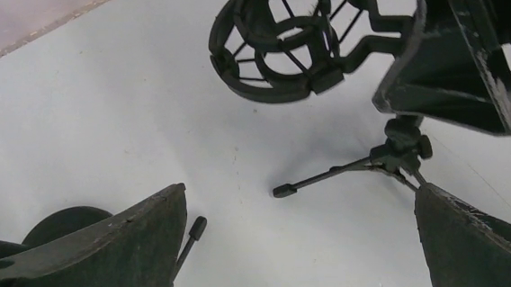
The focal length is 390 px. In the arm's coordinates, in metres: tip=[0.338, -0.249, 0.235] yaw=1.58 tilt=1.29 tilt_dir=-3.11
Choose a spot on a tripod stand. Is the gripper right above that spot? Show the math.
Tripod stand: at (404, 150)
Spot straight below the gripper: (323, 263)
Gap right in the image ≈ 0.069 m
Gap up in the image ≈ 0.076 m
Image right, in the arm's axes = (cos(yaw), sin(yaw)) = (cos(1.58), sin(1.58)) = (-0.009, 1.000)
Image up, in the arm's axes = (-sin(yaw), cos(yaw)) = (-1.000, -0.009)
Move = gap right · image right + gap up · image up = 0.069 · (-0.009, 1.000) + 0.076 · (-1.000, -0.009) = (-0.077, 0.068) m
Target = tip + move = (0.338, -0.249) + (-0.077, 0.068) = (0.261, -0.181) m
Length of the move = √((-0.077)² + 0.068²) = 0.103 m
Lined up (within 0.02 m)? 0.103 ≥ 0.02, so no
